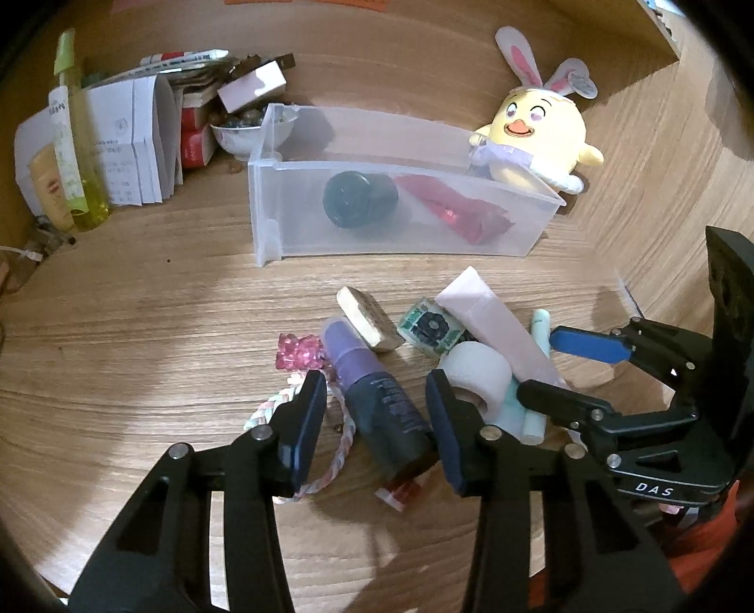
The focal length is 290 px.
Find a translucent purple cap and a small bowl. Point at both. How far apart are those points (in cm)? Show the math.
Translucent purple cap: pixel (347, 350), depth ≈ 13.6 cm
Small bowl: pixel (239, 141), depth ≈ 24.8 cm
Offset in the image plane ≈ 23.6 cm
Depth offset = 24.8 − 13.6 = 11.2 cm
Total distance = √(offset in the image plane² + depth offset²) = √(23.6² + 11.2²) = 26.1 cm
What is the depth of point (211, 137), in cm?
25.2
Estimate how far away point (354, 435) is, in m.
0.13
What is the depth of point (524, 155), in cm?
28.9
